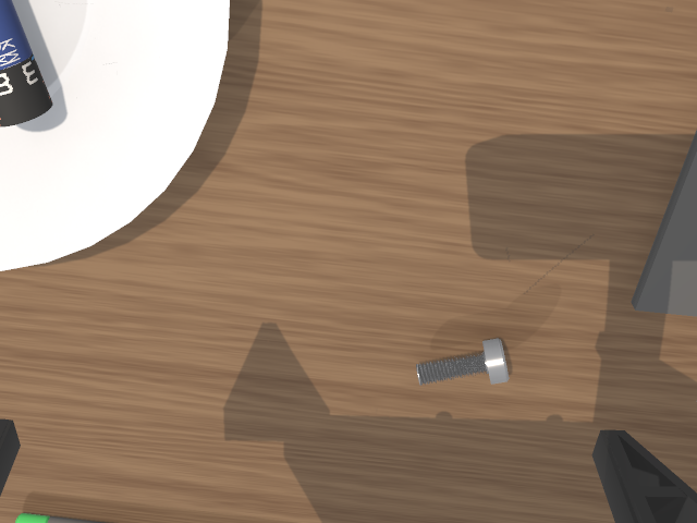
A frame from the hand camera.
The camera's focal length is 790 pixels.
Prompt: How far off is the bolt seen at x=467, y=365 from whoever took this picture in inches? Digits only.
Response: 10.8

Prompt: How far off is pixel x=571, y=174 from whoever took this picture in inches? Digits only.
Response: 9.7

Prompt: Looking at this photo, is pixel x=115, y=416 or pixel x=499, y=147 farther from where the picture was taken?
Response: pixel x=115, y=416

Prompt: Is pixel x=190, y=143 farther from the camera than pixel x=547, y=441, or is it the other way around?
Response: pixel x=547, y=441

